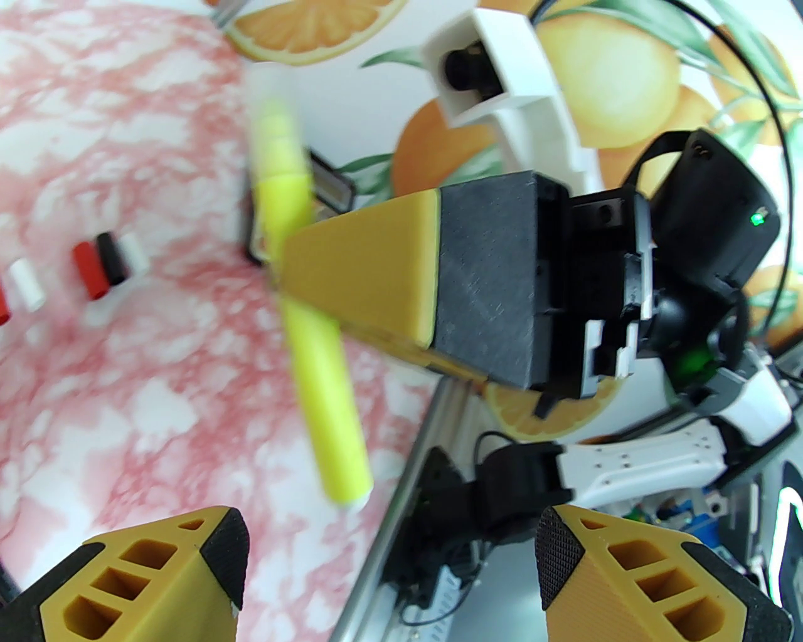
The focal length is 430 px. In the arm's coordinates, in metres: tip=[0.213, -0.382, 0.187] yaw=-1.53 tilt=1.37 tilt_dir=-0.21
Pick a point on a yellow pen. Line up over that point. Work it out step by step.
Yellow pen: at (280, 163)
Spot straight below the gripper: (124, 555)
Offset right in the picture ≈ -0.055 m (measured parallel to the ground, though from here the point appears right of the landing spot)
Offset up in the picture ≈ 0.069 m
Picture right, in the arm's axes = (cos(yaw), sin(yaw)) = (cos(-1.53), sin(-1.53)) = (0.041, -0.999)
Picture up, in the arm's axes = (-sin(yaw), cos(yaw)) = (0.999, 0.041)
Move = offset right * picture right + offset up * picture up = -0.055 * (0.041, -0.999) + 0.069 * (0.999, 0.041) = (0.067, 0.058) m
Target = tip + move = (0.213, -0.382) + (0.067, 0.058) = (0.280, -0.324) m
Distance to move = sqrt(0.067^2 + 0.058^2) = 0.089 m
Already lined up (within 0.02 m)? 0.089 >= 0.02, so no
